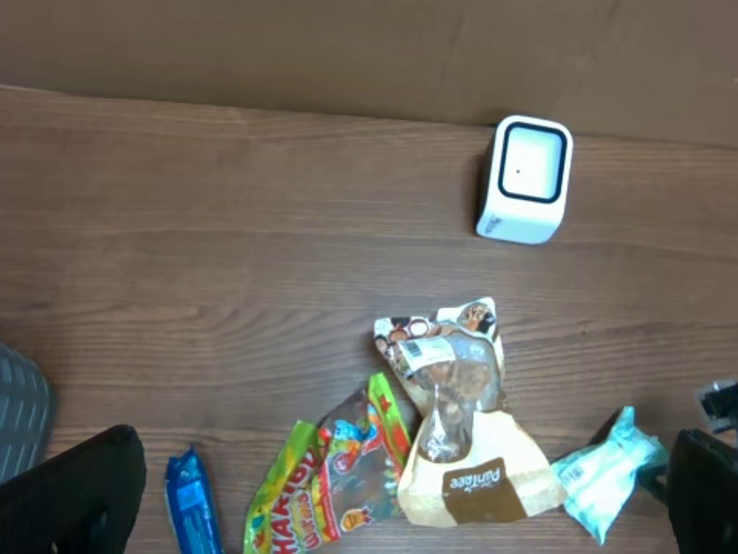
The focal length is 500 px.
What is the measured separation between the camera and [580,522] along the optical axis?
0.48 meters

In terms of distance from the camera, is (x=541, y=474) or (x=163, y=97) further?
(x=163, y=97)

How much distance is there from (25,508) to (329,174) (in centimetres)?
55.7

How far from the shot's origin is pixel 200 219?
570 mm

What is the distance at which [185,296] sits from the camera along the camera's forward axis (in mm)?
540

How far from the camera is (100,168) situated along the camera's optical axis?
580 mm

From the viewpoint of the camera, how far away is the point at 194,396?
50.8 cm

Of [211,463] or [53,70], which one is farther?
[53,70]

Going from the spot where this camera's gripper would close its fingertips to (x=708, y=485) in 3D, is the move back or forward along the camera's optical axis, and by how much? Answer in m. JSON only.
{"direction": "back", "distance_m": 0.026}

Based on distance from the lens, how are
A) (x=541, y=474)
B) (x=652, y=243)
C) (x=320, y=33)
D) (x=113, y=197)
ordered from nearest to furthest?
(x=541, y=474) < (x=320, y=33) < (x=113, y=197) < (x=652, y=243)

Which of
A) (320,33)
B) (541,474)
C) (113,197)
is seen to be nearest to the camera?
(541,474)

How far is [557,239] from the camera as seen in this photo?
0.60 m

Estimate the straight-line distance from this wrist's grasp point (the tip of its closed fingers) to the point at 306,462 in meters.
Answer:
0.39

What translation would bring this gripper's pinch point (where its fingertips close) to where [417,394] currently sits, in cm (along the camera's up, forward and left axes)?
(-8.0, 38.7, -4.2)

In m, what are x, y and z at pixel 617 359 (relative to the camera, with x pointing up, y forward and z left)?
(-0.095, 0.555, -0.286)

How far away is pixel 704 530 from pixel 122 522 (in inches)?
3.70

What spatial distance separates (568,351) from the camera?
0.55m

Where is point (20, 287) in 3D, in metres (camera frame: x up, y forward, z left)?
(-0.010, 0.530, 0.355)

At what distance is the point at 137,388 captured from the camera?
506mm

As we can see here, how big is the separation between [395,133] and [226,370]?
1.137ft

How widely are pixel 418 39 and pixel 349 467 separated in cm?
43.5

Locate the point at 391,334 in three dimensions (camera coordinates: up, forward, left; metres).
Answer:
(-0.058, 0.499, -0.023)

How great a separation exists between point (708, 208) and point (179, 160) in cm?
67.3

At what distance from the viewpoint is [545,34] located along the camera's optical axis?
1.671 feet

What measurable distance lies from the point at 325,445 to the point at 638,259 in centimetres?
43.9

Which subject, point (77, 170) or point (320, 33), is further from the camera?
point (77, 170)

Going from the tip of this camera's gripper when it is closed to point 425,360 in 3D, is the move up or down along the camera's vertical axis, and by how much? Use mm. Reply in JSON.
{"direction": "down", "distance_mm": 47}
